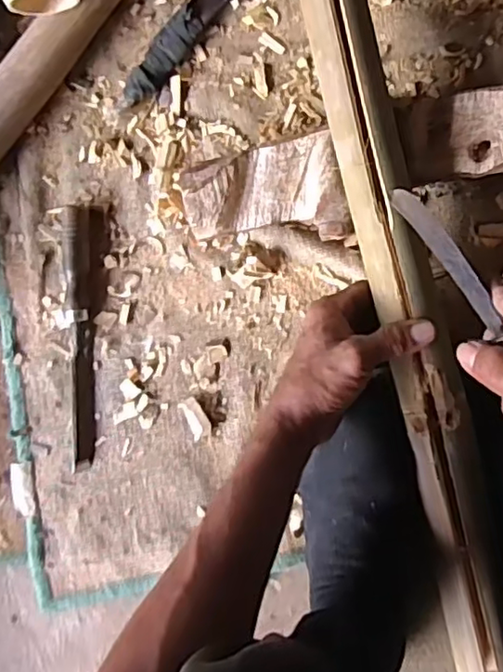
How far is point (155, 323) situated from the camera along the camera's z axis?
0.603 meters

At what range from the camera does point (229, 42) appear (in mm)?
564

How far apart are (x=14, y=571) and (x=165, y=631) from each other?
1.058 ft

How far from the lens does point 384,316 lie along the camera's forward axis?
49.1 centimetres

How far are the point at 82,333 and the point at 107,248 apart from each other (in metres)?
0.083

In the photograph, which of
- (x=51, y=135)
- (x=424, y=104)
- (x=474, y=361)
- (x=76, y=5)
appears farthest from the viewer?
(x=51, y=135)

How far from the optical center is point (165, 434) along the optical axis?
1.995 ft

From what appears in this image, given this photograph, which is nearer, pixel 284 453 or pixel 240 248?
pixel 284 453

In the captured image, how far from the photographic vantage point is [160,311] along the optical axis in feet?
1.975

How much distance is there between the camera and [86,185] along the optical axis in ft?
1.988

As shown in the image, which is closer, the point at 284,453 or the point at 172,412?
the point at 284,453

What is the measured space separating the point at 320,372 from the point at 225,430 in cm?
16.6

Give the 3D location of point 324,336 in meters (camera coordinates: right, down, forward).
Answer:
(0.056, -0.001, 0.471)

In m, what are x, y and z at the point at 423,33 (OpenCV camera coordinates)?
(0.161, -0.281, 0.522)

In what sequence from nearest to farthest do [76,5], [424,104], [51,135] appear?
[424,104]
[76,5]
[51,135]

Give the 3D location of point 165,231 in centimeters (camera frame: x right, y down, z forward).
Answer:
(-8.2, -10.2, 59.3)

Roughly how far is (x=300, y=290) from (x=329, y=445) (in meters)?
0.138

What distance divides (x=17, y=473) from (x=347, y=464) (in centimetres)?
31.9

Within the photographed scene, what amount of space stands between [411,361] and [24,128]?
43.2cm

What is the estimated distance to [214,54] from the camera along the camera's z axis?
569 millimetres

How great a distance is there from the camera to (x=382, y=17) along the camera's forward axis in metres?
0.528

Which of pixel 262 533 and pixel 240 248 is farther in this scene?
pixel 240 248

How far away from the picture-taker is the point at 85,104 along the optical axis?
0.600 meters
